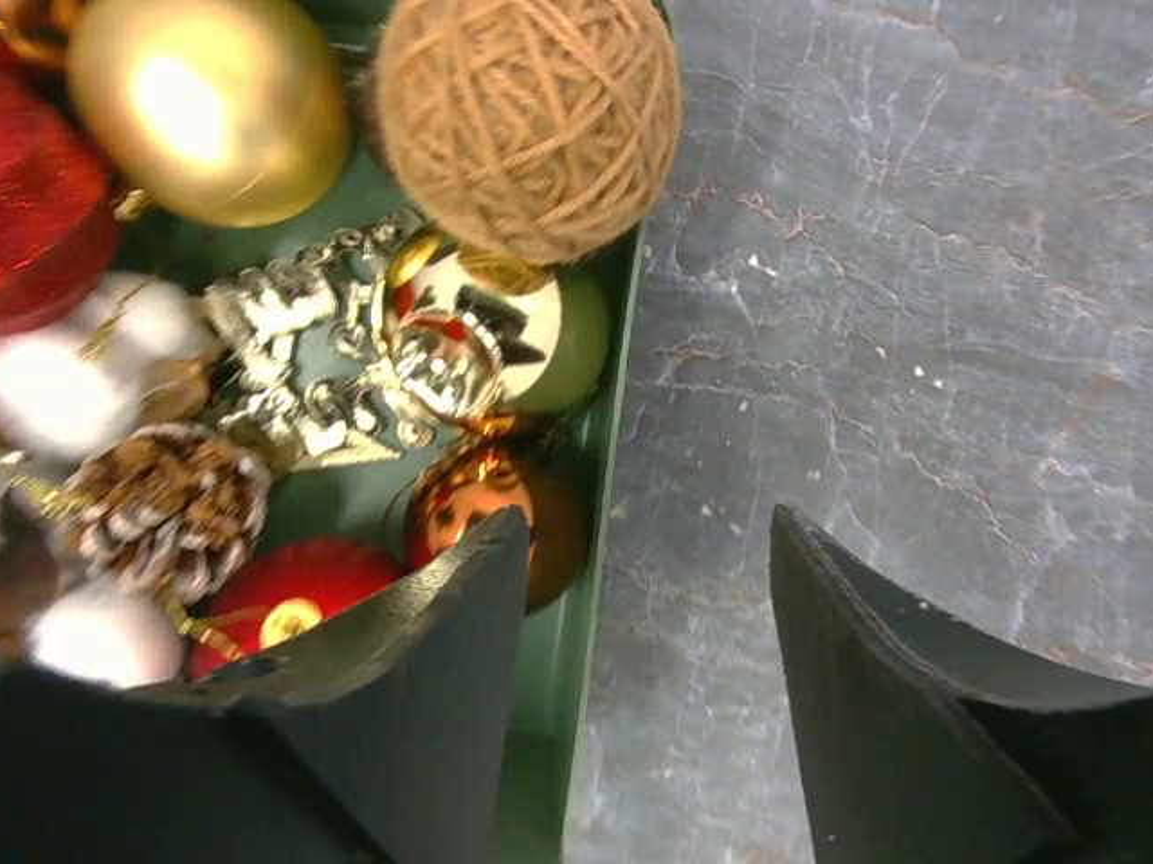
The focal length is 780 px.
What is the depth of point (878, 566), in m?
0.240
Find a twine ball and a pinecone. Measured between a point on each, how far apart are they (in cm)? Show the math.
Twine ball: at (528, 85), depth ≈ 12.7 cm
Pinecone: at (163, 531), depth ≈ 17.5 cm
Offset across the image ≈ 12.0 cm
Depth offset = 17.5 - 12.7 = 4.8 cm
Straight-line distance = √(offset across the image² + depth offset²) = √(12.0² + 4.8²) = 12.9 cm
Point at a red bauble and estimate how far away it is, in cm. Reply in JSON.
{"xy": [4, 184], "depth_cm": 14.5}
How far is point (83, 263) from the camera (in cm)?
16.4
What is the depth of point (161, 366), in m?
0.184
